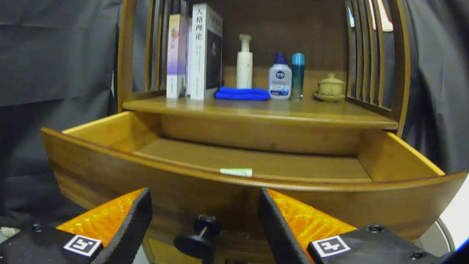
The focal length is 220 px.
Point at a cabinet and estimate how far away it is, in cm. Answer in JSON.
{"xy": [259, 57], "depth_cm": 66.7}
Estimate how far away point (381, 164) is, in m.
0.27
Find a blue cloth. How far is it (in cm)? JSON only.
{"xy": [242, 93], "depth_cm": 53.6}
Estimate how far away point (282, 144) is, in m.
0.46
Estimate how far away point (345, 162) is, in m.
0.39
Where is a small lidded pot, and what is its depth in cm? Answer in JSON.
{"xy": [331, 87], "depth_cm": 50.9}
